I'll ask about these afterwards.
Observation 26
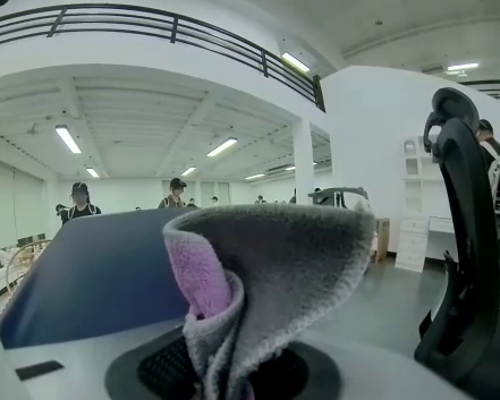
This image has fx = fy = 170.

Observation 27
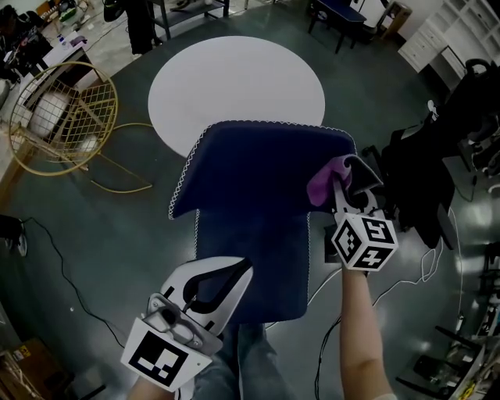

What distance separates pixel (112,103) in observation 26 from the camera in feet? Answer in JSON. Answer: {"value_ft": 5.8}
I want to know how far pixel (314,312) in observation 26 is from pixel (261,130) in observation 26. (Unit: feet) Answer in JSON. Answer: {"value_ft": 11.6}
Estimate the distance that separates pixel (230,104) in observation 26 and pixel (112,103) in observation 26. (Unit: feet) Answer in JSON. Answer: {"value_ft": 5.3}
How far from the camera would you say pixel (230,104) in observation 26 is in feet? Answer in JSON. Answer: {"value_ft": 7.9}
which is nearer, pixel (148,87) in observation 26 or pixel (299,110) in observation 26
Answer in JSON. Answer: {"value": "pixel (148,87) in observation 26"}
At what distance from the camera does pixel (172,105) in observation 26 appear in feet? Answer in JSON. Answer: {"value_ft": 7.3}
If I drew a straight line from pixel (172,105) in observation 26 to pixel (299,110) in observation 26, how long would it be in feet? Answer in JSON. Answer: {"value_ft": 5.9}
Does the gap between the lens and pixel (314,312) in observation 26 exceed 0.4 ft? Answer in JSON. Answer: {"value": false}
